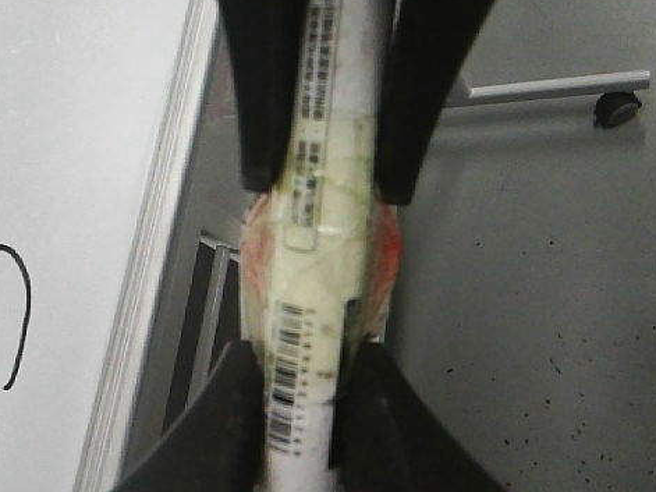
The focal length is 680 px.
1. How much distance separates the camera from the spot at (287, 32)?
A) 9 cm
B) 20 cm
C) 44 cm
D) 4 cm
A) 9 cm
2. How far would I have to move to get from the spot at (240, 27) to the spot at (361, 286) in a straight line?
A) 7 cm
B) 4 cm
B) 4 cm
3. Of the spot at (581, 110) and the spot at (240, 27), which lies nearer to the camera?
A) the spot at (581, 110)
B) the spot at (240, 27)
B) the spot at (240, 27)
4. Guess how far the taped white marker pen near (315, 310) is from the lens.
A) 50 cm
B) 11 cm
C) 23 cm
B) 11 cm
